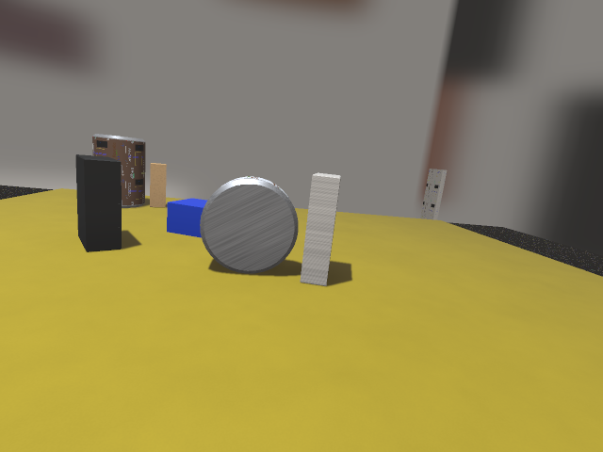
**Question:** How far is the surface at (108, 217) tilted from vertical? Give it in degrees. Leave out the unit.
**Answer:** 0

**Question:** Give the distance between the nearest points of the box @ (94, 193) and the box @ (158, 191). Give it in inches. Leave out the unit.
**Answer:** 7.4

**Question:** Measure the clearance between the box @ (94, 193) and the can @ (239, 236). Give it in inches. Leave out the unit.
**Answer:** 3.3

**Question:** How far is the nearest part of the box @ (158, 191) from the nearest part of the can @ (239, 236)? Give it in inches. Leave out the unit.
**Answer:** 11.1

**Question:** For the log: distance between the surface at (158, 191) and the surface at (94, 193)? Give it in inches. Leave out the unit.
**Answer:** 10.1

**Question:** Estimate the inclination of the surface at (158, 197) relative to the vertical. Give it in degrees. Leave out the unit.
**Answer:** 0

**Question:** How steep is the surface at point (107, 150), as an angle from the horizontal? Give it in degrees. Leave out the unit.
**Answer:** 90

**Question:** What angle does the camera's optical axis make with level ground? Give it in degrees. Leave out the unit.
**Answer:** 12

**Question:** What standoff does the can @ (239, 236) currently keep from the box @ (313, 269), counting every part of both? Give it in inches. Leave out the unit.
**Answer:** 0.3

